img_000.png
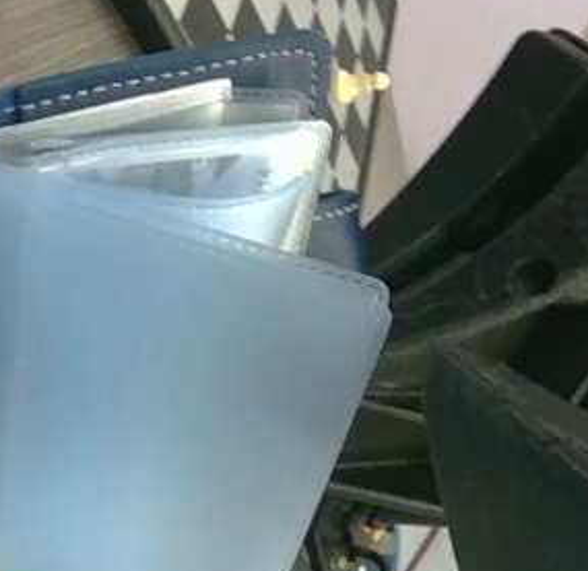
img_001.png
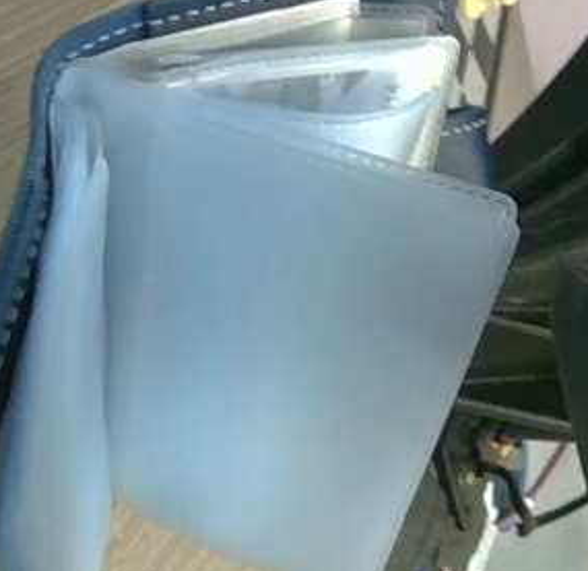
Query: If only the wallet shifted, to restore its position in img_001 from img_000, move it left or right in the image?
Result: right
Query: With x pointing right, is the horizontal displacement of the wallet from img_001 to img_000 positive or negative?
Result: negative
